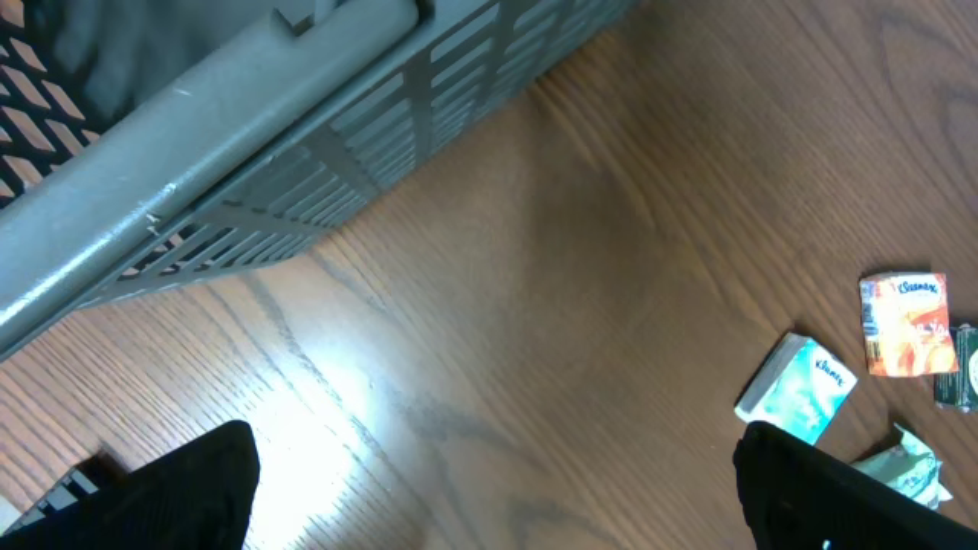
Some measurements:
relative position of the packet at <905, 466> wrt fingertips in gripper coords
Measure in cm. Roughly is fine. right by 30, down by 21, forward by 19
How far past the fingertips, in the pointing direction, is the snack bag at <905, 297> in cm? Roughly is fine. Leave out the unit. 24
Please estimate the fingertips' distance from the small Kleenex pack at <803, 384>. Measure in cm. Roughly is fine. Leave out the unit. 34
